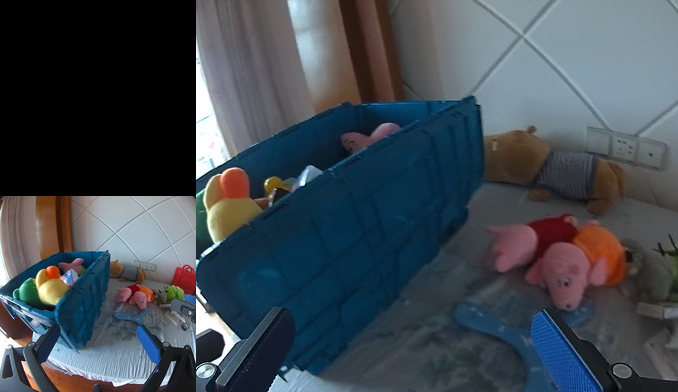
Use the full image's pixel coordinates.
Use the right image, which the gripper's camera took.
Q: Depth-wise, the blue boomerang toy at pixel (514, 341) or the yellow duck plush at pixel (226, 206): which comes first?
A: The yellow duck plush is closest.
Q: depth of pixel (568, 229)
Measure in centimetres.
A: Around 50.4 centimetres.
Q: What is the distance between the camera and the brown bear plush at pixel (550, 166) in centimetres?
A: 71.9 centimetres, roughly.
